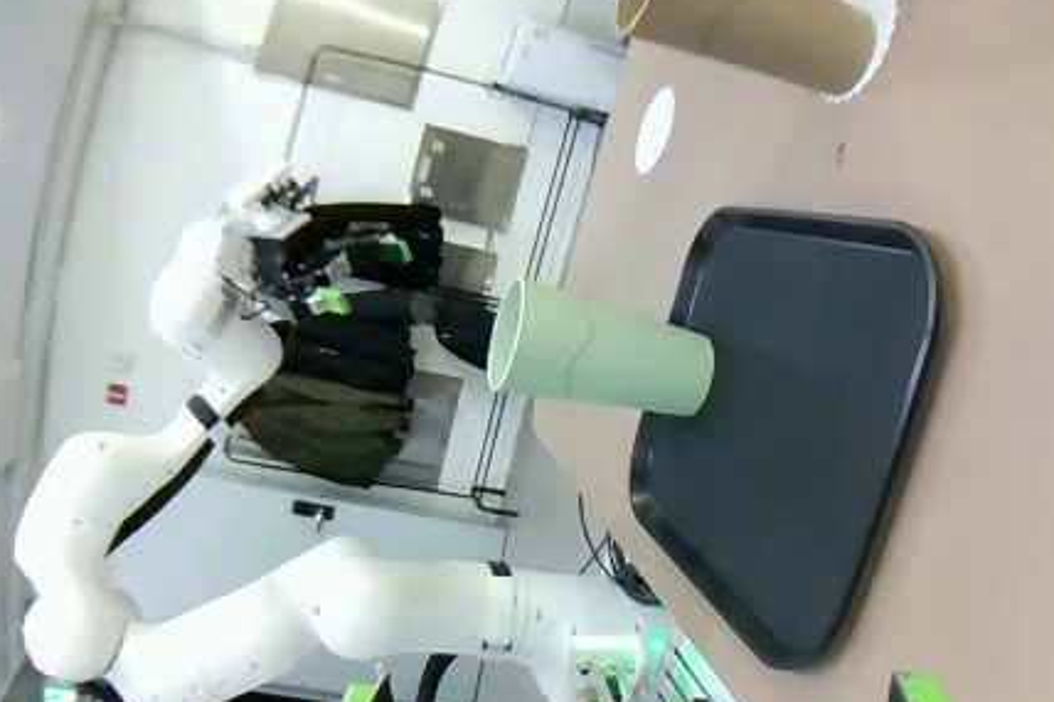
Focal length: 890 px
> I need the width of the cup at (557,346). [cm]
My estimate is 7.0 centimeters.
> The cup at (557,346) — real length? [cm]
It's 17.0 centimeters long.
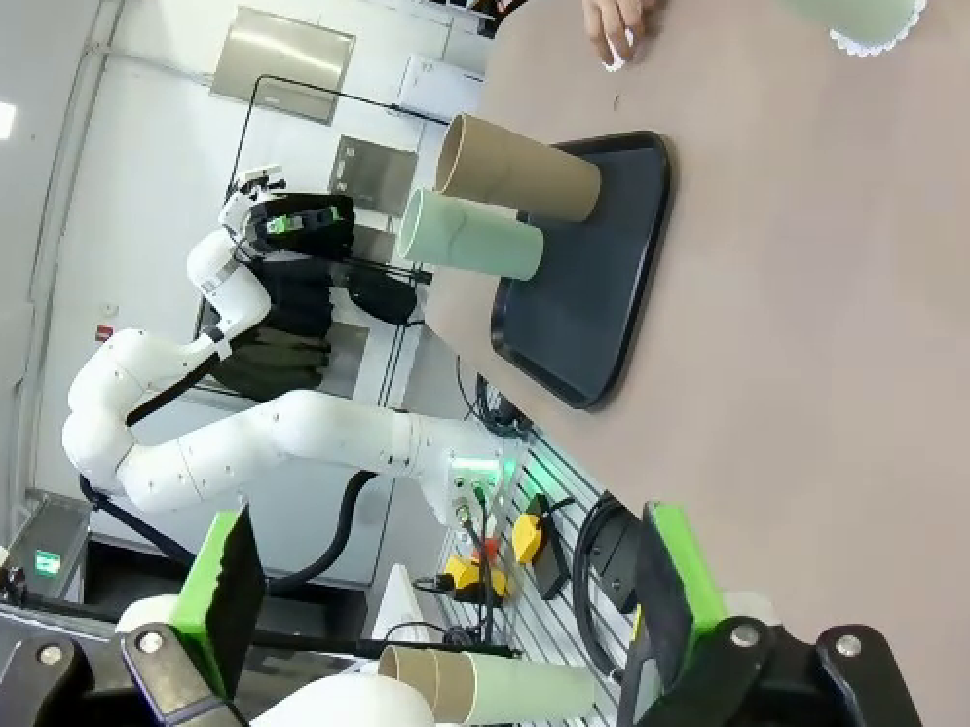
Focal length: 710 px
> I need the width of the brown cup at (493,164). [cm]
My estimate is 7.1 centimeters.
> The brown cup at (493,164) — real length? [cm]
It's 16.6 centimeters long.
